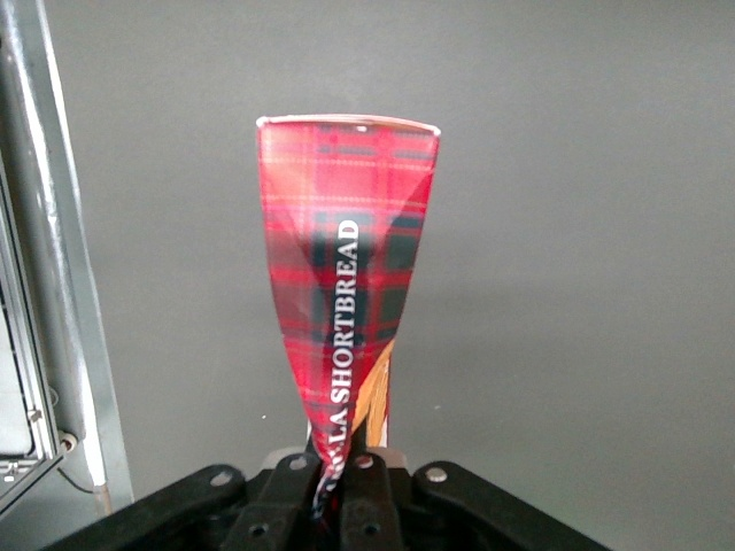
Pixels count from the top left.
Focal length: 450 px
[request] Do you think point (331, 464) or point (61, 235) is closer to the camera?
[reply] point (331, 464)
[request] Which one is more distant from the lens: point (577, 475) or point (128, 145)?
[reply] point (577, 475)
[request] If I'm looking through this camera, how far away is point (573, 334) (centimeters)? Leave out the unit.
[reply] 52.0
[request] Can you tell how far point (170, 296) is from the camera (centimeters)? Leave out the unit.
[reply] 50.7
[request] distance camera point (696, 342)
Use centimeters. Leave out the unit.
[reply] 52.3
